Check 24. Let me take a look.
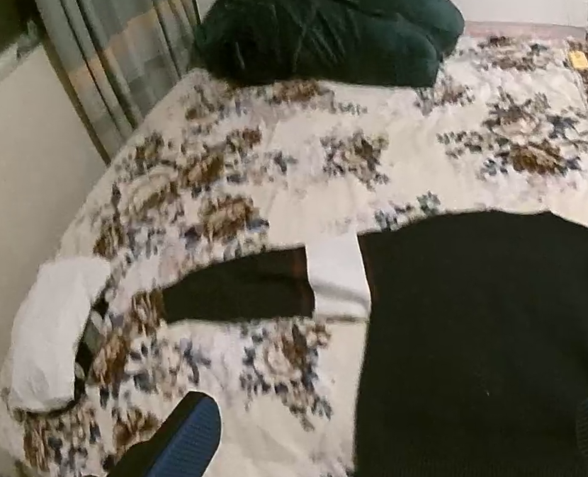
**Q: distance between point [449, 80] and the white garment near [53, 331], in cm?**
125.5 cm

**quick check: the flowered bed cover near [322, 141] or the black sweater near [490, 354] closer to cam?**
the black sweater

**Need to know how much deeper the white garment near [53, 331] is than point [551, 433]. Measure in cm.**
29.1 cm

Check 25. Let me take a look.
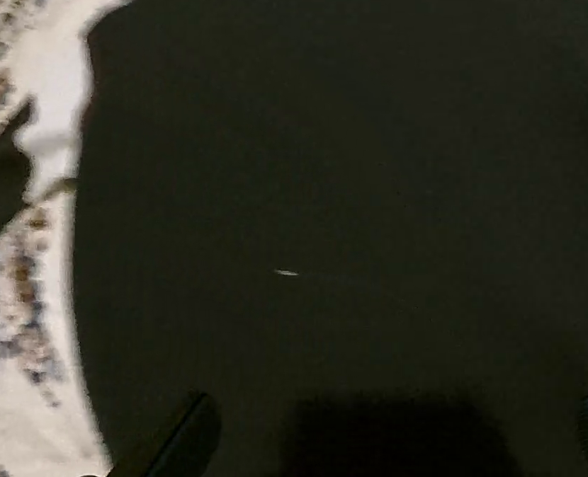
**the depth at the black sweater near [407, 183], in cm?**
21.4 cm

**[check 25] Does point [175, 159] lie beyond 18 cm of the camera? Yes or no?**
yes

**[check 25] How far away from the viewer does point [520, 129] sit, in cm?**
19.2 cm

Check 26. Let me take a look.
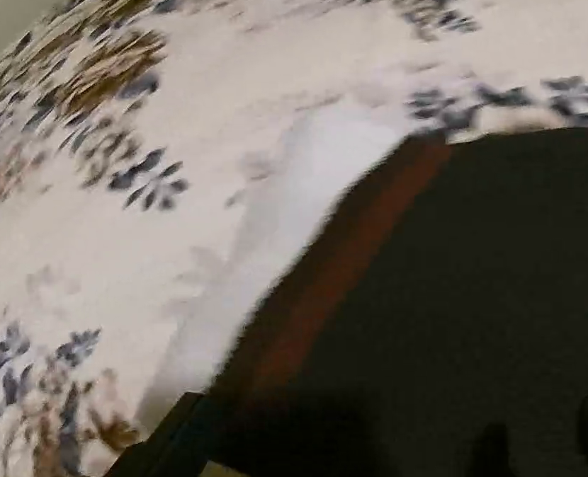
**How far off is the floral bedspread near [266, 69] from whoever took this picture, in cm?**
37.1 cm

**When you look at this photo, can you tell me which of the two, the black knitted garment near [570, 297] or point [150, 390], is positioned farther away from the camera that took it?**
point [150, 390]

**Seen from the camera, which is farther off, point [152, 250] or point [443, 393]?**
point [152, 250]

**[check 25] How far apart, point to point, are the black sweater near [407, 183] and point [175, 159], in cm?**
16.5 cm

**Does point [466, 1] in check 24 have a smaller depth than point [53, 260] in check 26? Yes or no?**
no

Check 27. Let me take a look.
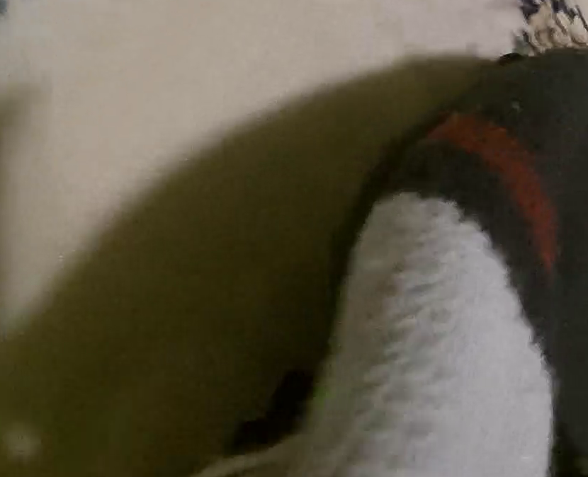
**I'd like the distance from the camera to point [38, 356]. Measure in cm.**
7.4 cm

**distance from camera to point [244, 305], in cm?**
9.7 cm

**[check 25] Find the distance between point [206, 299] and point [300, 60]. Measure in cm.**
15.9 cm

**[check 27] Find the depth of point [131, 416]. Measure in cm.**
8.1 cm

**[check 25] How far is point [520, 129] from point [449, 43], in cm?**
6.9 cm

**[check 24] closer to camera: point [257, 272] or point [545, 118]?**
point [257, 272]

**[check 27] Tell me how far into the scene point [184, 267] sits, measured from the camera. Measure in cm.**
9.2 cm

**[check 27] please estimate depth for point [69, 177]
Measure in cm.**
8.2 cm

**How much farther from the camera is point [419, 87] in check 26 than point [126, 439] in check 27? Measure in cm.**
23.2 cm

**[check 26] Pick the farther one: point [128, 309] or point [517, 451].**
point [128, 309]

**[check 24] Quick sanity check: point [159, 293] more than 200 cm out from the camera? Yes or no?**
no

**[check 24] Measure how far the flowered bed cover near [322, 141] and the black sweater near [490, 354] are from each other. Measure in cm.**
70.3 cm

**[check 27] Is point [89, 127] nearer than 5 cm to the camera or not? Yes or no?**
no

